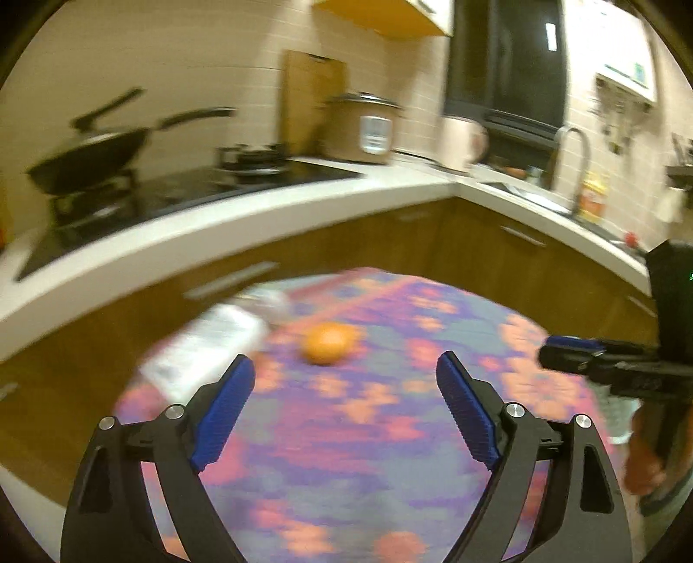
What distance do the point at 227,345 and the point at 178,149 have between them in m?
0.77

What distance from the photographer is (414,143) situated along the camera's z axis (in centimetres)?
115.6

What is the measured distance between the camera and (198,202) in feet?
1.15

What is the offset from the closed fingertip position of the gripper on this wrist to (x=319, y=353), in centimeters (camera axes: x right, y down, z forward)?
(-2.7, 3.4, 13.6)

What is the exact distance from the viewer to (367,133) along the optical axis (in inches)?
28.57

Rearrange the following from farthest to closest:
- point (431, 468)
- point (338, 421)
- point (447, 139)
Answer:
point (447, 139), point (338, 421), point (431, 468)

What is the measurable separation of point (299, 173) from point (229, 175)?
15.6cm

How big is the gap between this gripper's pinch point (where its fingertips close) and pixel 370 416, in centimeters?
13.2

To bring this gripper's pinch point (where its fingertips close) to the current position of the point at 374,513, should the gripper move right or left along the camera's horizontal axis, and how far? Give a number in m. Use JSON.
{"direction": "right", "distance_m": 0.022}

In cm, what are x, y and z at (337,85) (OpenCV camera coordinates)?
(-3.9, -83.9, 88.0)

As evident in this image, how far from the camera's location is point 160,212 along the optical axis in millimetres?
314

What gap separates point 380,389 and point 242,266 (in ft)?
0.86

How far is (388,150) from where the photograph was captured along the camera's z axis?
79.7cm

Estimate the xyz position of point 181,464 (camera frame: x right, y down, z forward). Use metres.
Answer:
(-0.042, 0.046, 0.047)

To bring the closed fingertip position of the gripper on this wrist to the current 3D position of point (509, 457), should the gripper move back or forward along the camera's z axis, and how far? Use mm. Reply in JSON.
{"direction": "back", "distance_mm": 82}

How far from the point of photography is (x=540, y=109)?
831mm

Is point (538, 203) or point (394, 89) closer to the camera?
point (538, 203)

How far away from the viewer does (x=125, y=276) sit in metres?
0.23

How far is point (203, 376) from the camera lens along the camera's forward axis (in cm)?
18.8

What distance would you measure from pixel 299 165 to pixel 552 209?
36.04 inches

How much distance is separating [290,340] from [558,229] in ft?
2.53

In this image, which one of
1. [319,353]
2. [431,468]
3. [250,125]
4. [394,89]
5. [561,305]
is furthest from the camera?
[394,89]

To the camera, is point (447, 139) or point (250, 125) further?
point (447, 139)

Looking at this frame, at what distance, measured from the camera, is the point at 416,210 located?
68.4cm

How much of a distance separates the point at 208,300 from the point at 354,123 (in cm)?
67.8

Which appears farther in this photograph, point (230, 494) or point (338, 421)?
point (338, 421)

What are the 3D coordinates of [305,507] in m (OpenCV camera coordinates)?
(-0.032, 0.172, 0.152)
